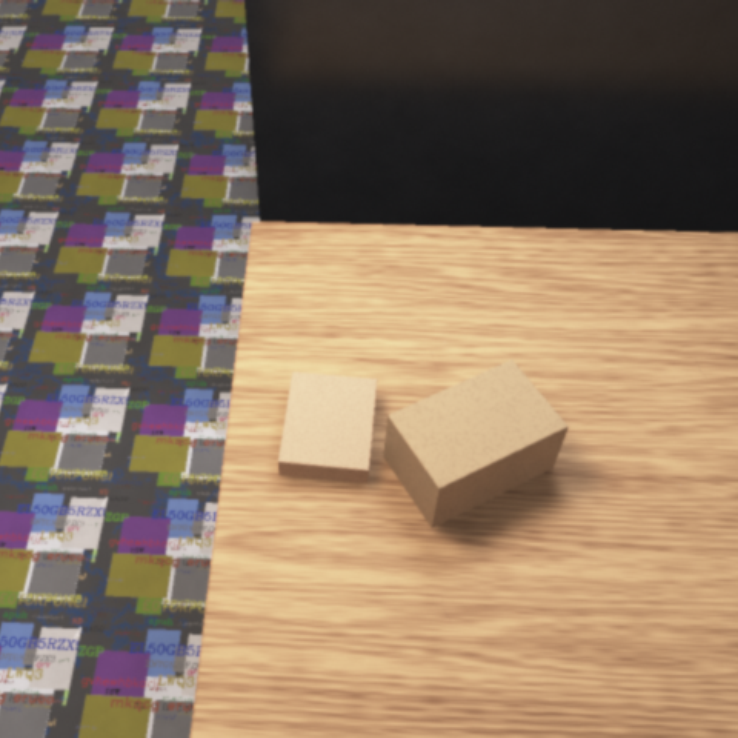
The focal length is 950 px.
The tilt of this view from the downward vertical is 37°.
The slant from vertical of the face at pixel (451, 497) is 0°.
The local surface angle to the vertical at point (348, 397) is 90°.
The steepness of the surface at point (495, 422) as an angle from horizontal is 0°.
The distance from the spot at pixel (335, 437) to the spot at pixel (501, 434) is 17.0 centimetres.
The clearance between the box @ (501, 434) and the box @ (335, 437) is 1.4 centimetres.
